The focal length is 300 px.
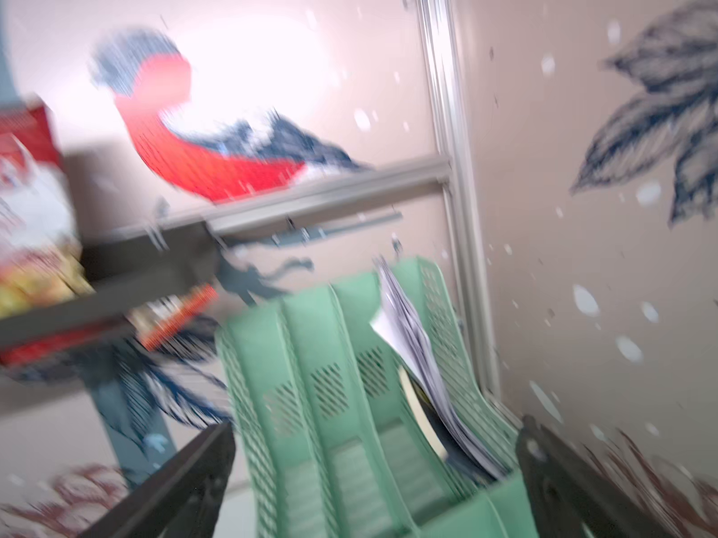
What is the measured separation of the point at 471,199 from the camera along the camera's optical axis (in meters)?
0.50

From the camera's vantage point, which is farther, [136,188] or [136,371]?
[136,371]

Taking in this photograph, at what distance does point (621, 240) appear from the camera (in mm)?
291

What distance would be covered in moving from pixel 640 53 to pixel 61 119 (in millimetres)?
648

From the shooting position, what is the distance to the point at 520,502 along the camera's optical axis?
32.4cm

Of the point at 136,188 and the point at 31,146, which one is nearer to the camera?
the point at 31,146

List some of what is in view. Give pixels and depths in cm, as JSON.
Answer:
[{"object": "organiser", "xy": [336, 395], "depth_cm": 52.5}]

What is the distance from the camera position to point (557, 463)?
2.82 inches

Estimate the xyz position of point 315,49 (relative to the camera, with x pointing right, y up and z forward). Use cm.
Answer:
(-6.5, 31.0, 45.7)

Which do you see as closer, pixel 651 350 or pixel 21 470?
pixel 651 350

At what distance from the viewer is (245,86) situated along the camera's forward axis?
447mm

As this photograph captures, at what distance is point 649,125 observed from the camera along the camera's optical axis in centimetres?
24.5

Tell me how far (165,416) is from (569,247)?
0.67 meters

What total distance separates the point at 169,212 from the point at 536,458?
0.52m

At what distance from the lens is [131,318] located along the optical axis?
12.55 inches

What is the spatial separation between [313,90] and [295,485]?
0.56 m

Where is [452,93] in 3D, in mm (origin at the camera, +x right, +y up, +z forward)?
(148, 258, 468)

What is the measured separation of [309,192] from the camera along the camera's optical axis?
46.7 centimetres
